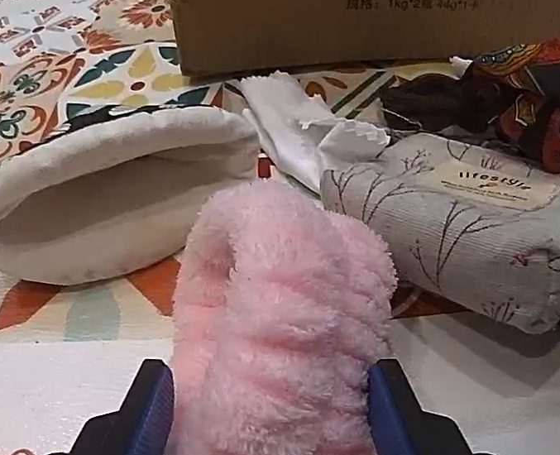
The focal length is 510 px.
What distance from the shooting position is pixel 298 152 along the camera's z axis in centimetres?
19.7

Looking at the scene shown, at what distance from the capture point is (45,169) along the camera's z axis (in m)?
0.140

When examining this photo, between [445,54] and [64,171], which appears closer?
[64,171]

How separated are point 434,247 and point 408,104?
99mm

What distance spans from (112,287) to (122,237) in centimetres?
1.8

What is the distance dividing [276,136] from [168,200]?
0.055 meters

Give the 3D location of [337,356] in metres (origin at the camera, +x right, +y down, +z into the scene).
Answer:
(0.012, 0.027, 0.106)

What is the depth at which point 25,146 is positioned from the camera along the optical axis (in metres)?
0.224

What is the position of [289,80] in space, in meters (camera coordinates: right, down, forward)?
(0.004, -0.067, 0.226)

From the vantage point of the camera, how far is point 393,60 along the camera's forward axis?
26.1 cm

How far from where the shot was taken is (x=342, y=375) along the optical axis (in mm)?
105

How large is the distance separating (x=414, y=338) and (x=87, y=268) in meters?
0.112

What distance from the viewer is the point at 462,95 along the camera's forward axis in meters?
0.206

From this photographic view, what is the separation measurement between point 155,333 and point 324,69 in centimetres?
16.5

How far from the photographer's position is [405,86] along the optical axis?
0.721 ft

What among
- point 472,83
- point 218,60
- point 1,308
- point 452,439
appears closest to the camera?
point 452,439

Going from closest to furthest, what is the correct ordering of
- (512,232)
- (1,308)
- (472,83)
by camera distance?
(512,232) → (1,308) → (472,83)

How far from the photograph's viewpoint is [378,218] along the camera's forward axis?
0.488ft

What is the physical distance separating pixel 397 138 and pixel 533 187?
2.71 inches

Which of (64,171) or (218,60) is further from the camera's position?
(218,60)

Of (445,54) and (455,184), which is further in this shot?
(445,54)

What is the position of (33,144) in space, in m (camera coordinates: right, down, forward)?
(-0.120, -0.041, 0.225)

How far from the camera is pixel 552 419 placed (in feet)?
0.444
